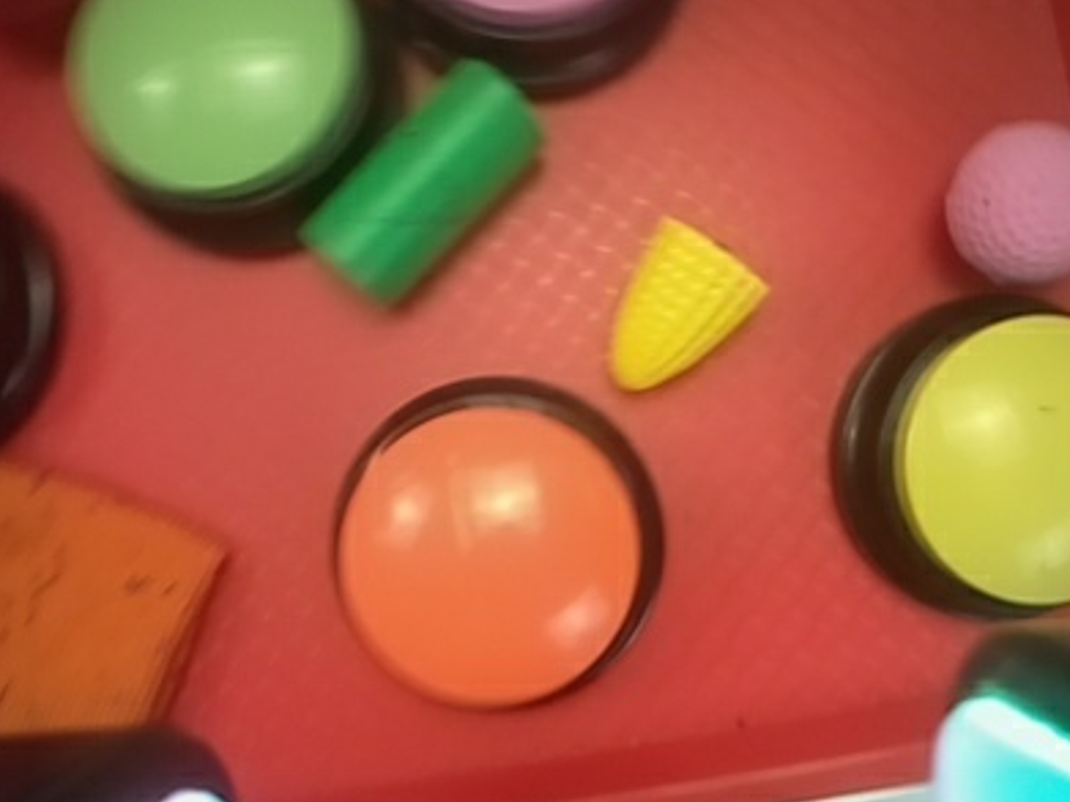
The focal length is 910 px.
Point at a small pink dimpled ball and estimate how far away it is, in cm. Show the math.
Position in the image: (1033, 190)
Edges: (1030, 121), (1030, 283)
Size in the image = 283 - 121 = 162 px
Physical size ≈ 4.0 cm
Distance from the camera = focal length × physical size / size in the image = 910 × 4.0 / 162 = 22.5 cm
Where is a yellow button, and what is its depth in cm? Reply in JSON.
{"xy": [1038, 450], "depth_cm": 21.1}
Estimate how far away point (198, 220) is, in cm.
23.7
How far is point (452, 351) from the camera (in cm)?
25.1
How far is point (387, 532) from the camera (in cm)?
22.2
